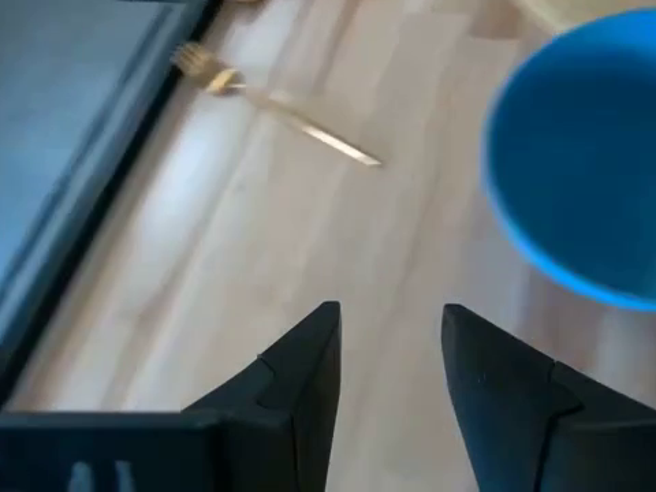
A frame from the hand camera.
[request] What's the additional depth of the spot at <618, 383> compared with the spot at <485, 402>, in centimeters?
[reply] 13.6 cm
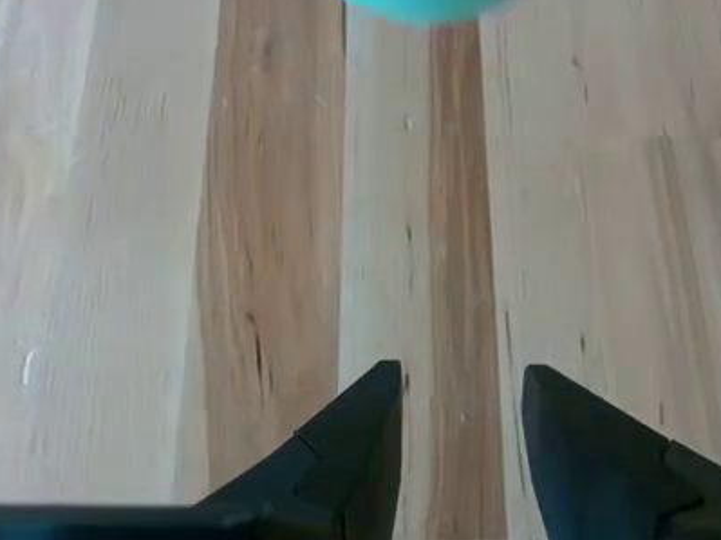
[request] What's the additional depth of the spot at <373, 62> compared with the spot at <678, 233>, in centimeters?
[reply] 3.3 cm
